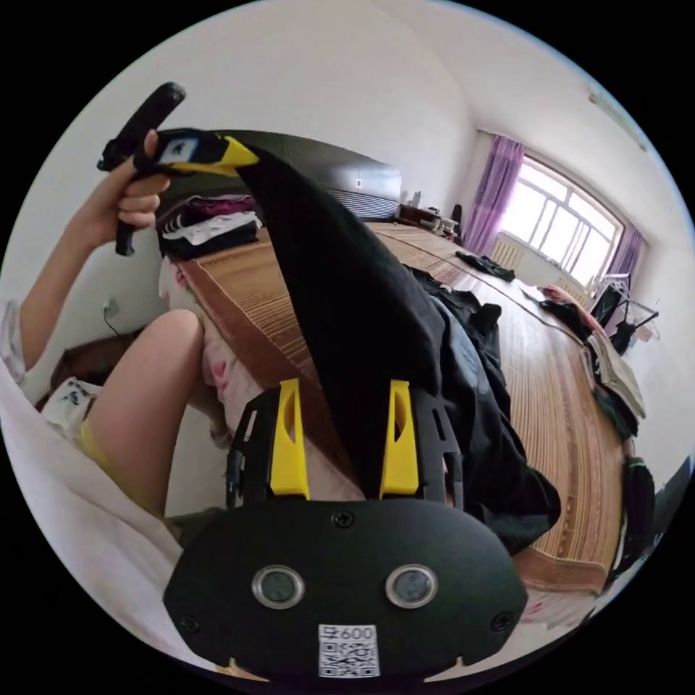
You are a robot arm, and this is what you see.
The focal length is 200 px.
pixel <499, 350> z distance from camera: 42.8 centimetres
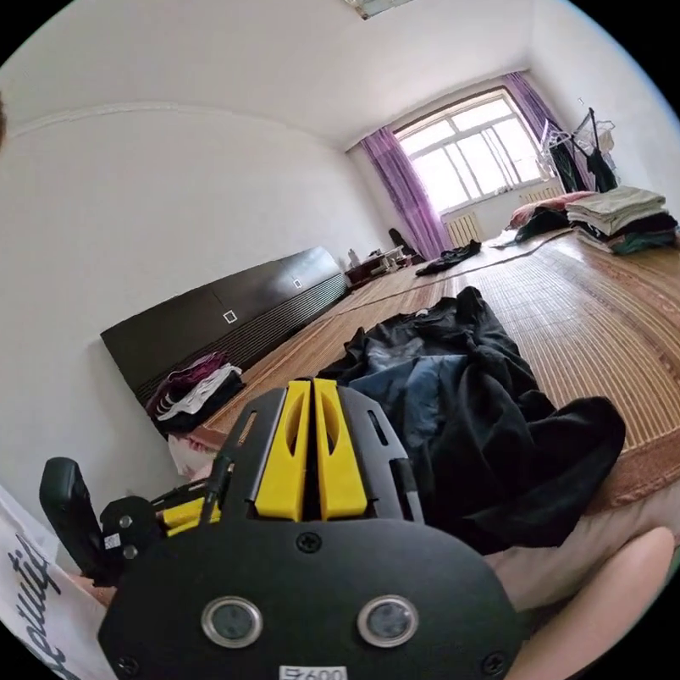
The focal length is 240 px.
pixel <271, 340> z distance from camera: 152.2 centimetres
